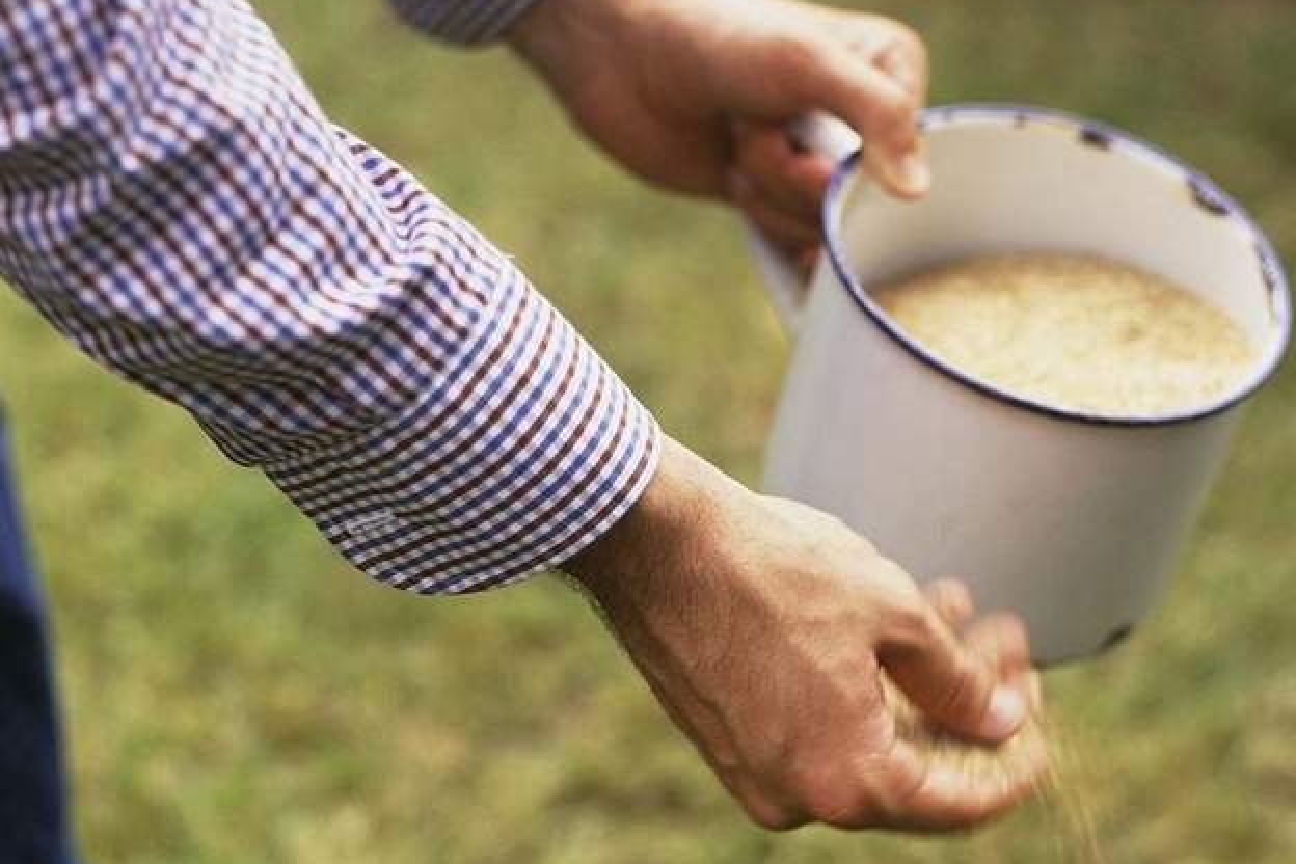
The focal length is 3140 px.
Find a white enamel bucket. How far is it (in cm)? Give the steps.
Pixel: (979, 437)
Edges: (1020, 109), (1037, 657)
Size in pixels = sqrt((1037 - 1020)^2 + (657 - 109)^2) = 548 px
Physical size: about 18.3 cm
Distance from the camera = focal length * physical size / size in pixels = 3140 * 18.3 / 548 = 104.9 cm
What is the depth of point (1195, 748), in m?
1.670
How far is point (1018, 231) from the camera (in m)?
1.145
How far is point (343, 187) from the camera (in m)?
0.896
